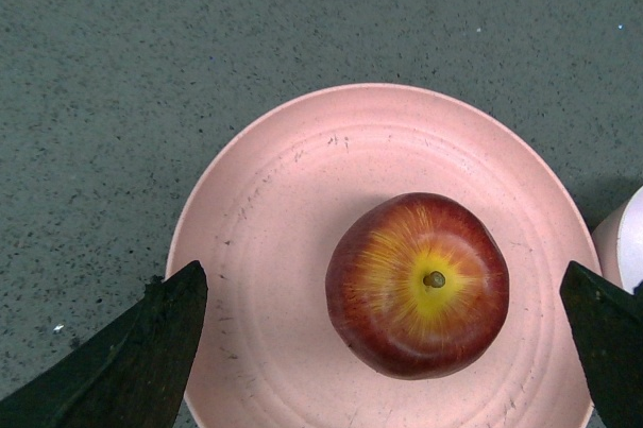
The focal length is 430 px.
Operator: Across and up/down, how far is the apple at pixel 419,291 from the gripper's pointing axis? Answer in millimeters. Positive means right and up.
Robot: 21, -48
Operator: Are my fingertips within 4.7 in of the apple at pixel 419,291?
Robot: yep
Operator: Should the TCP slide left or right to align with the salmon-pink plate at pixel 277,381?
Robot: left
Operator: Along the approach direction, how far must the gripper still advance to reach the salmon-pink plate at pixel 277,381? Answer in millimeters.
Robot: 57
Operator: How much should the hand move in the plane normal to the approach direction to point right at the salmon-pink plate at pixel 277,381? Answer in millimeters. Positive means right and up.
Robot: -40, -115
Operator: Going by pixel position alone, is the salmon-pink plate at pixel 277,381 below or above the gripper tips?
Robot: below
